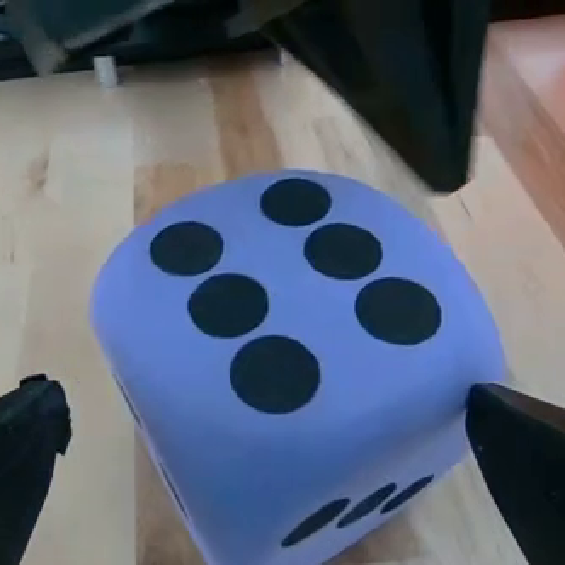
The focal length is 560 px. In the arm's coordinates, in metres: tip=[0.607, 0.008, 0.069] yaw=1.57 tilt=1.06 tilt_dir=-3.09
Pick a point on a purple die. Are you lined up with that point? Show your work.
Purple die: pixel (293, 368)
Where the gripper would land, going straight down: (271, 403)
Gap right in the picture: about 0.005 m
Gap up in the picture: about 0.003 m
Picture right, in the arm's axes = (cos(yaw), sin(yaw)) = (cos(1.57), sin(1.57)) = (0.001, 1.000)
Picture up, in the arm's axes = (-sin(yaw), cos(yaw)) = (-1.000, 0.001)
Move = gap right * picture right + gap up * picture up = 0.005 * (0.001, 1.000) + 0.003 * (-1.000, 0.001) = (-0.003, 0.005) m
Target = tip + move = (0.607, 0.008) + (-0.003, 0.005) = (0.604, 0.013) m
Distance to move = sqrt((-0.003)^2 + 0.005^2) = 0.006 m
Lined up (within 0.02 m)? 0.006 < 0.02, so yes
